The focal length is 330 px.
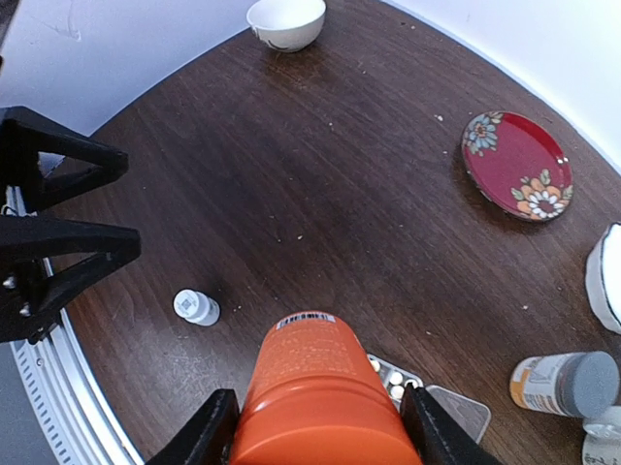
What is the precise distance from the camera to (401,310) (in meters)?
0.303

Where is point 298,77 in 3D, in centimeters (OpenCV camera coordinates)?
(-2.4, -21.4, 43.0)

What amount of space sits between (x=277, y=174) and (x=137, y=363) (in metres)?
0.263

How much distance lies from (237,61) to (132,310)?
38.7cm

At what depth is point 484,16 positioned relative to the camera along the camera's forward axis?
40.2 centimetres

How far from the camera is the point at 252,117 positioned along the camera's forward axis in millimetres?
407

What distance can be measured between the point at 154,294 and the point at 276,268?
0.139 m

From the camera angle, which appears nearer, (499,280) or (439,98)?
(499,280)

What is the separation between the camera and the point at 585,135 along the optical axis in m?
0.378

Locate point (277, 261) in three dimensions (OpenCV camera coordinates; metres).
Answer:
(-0.039, 0.031, 0.331)

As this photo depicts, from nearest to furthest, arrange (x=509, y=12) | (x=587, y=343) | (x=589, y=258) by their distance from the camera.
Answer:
(x=587, y=343) < (x=589, y=258) < (x=509, y=12)

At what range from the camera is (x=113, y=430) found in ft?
0.877

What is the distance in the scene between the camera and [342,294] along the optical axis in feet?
1.026

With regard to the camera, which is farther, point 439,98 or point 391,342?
point 439,98

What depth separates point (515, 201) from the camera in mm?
327

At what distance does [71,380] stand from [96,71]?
44.6 centimetres

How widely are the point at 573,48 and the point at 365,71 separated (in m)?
0.317

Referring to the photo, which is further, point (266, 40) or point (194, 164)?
point (266, 40)

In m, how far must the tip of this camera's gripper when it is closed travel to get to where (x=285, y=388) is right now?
0.022

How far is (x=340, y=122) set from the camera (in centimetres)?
39.3

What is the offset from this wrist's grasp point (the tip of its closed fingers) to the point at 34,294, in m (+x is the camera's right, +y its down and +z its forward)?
(-0.128, -0.026, 0.017)

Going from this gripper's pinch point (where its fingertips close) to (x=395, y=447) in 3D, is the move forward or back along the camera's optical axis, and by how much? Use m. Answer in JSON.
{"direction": "back", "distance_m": 0.032}

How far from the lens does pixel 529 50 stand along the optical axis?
380 millimetres

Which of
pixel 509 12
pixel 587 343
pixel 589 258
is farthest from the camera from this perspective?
pixel 509 12

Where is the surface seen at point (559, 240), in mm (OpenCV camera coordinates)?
(287, 13, 314)

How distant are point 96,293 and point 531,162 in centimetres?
55.7

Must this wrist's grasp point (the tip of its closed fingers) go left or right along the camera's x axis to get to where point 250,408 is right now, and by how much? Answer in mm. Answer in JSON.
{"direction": "left", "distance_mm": 19}
